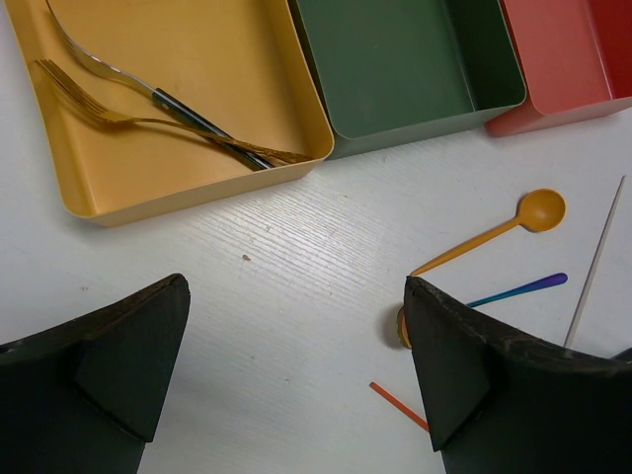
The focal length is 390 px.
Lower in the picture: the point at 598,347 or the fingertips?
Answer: the point at 598,347
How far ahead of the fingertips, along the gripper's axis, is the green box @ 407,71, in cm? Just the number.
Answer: 27.7
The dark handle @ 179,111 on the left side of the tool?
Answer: yes
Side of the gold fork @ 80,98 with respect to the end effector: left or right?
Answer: left
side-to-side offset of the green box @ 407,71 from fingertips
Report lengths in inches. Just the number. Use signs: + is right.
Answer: 3.8
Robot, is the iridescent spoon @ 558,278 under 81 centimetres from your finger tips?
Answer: yes
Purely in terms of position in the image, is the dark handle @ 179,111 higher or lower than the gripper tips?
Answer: higher
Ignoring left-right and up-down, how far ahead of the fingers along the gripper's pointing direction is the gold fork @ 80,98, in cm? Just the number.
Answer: 18.1
